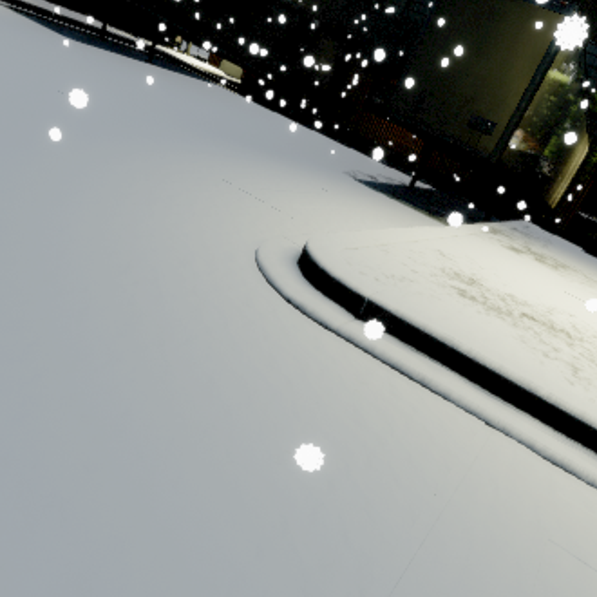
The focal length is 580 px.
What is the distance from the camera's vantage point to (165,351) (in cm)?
321

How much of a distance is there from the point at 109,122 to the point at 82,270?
216 inches

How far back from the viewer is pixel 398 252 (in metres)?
6.79

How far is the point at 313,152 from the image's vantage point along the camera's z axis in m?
15.3

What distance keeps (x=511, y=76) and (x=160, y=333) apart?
425 inches

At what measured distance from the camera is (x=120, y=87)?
40.3 feet

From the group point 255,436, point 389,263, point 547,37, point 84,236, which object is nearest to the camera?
point 255,436

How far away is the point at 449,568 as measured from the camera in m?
2.40

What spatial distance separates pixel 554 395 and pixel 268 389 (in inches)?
86.6

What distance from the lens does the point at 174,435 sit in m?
2.53

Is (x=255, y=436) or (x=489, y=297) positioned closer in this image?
(x=255, y=436)

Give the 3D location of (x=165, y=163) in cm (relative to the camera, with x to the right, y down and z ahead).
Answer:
(-167, -161, 758)

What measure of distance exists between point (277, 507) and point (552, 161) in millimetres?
18463

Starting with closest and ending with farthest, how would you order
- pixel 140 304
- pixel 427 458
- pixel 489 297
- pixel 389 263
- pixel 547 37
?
pixel 427 458 < pixel 140 304 < pixel 389 263 < pixel 489 297 < pixel 547 37

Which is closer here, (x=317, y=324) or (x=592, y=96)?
(x=317, y=324)

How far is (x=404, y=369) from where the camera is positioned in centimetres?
421

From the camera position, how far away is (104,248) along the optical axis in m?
4.25

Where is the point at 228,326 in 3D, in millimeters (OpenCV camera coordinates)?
(-466, 209, 3850)

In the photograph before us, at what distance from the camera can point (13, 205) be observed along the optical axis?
4301 millimetres

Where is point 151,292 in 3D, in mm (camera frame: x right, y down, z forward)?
(-983, -17, 3876)

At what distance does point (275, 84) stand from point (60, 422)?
2691 cm

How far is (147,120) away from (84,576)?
30.4ft

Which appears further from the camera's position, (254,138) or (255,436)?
(254,138)
